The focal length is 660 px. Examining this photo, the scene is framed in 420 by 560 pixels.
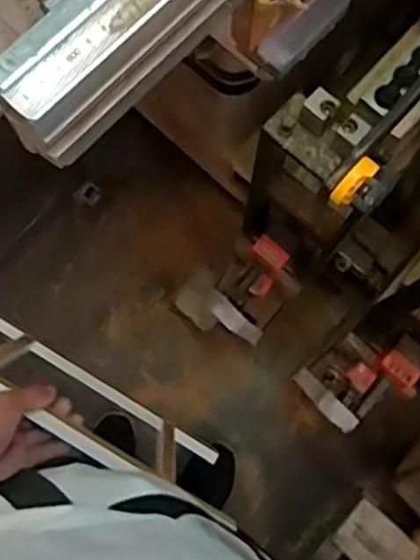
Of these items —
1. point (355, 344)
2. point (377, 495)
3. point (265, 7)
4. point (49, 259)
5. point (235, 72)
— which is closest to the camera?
point (265, 7)

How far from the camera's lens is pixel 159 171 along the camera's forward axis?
1.585 meters

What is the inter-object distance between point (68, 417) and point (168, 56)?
47.1 cm

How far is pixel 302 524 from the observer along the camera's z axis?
1.493 m

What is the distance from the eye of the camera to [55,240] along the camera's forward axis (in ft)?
4.953

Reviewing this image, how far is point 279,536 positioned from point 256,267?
774 millimetres

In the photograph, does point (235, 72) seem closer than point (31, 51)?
No

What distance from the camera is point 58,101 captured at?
0.299m

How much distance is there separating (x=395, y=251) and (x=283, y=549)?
703mm

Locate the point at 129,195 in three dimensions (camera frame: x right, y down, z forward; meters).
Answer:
(-0.194, -0.208, 1.592)

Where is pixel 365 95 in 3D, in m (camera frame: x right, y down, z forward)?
(0.170, -0.201, 0.701)

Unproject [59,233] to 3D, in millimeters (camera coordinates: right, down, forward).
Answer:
(-341, -110, 1506)

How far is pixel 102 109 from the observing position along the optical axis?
34.5 cm

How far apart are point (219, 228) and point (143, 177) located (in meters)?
0.221

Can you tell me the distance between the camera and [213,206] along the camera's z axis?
158.6cm

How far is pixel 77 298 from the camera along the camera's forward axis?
1.593m

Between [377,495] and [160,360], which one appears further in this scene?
[160,360]

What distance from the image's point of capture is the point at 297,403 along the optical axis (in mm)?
1514

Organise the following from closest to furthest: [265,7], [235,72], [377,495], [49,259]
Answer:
1. [265,7]
2. [235,72]
3. [377,495]
4. [49,259]

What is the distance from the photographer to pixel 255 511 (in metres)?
1.506

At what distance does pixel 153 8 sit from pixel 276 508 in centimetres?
135.6

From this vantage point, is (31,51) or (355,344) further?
(355,344)

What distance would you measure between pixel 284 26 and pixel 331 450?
44.23 inches
